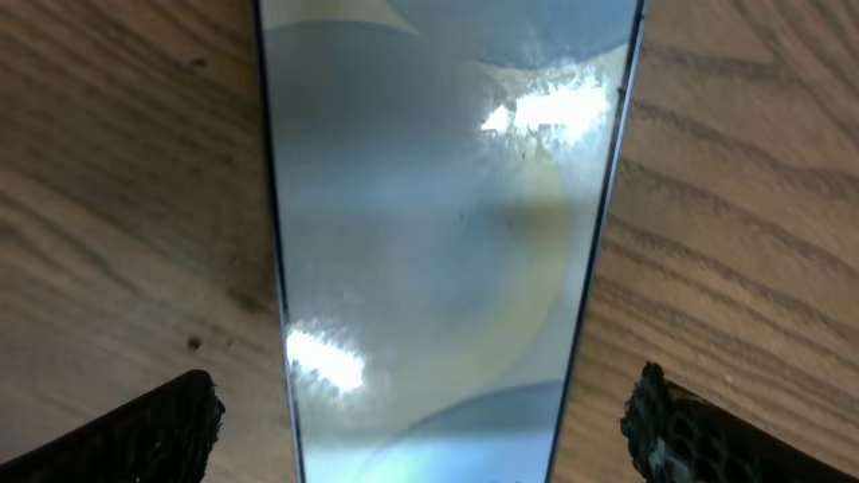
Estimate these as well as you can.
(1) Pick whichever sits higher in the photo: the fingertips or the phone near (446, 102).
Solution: In the photo, the phone near (446, 102) appears higher than the fingertips.
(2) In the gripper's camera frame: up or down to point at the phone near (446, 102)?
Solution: Up.
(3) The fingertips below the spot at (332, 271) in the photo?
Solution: Yes.
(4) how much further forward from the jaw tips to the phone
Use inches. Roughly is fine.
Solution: ~1 inch.
